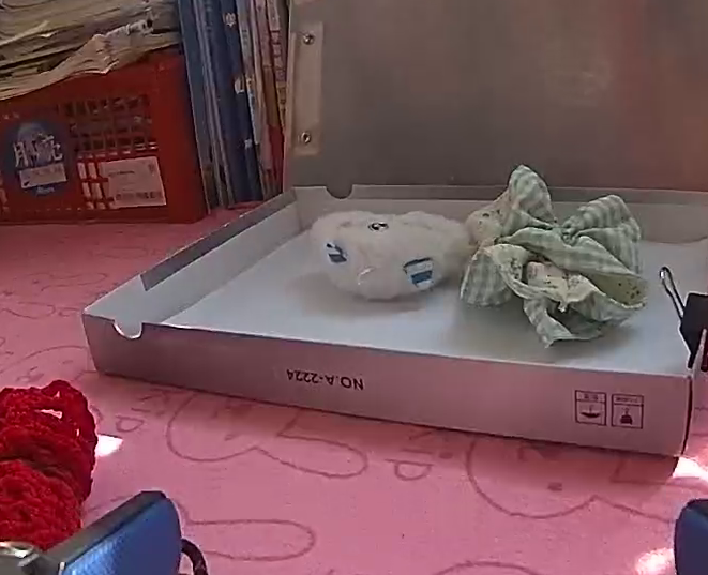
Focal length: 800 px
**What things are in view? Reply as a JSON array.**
["white shallow box", "green checked scrunchie", "white fluffy item", "red knitted item", "red plastic basket", "stack of papers", "books", "black binder clip", "pink patterned cloth", "blue gripper fingers"]

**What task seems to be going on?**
A gripper seems to be sorting soft fabric items into or out of a shallow box.

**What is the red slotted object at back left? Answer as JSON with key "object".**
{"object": "plastic basket"}

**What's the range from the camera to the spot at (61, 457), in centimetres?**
About 28.7 cm.

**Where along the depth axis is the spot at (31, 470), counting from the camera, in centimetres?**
About 27.1 cm.

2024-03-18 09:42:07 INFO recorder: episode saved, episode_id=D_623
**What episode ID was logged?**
The logged episode ID is D_623.

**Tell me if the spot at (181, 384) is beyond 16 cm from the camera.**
Yes.

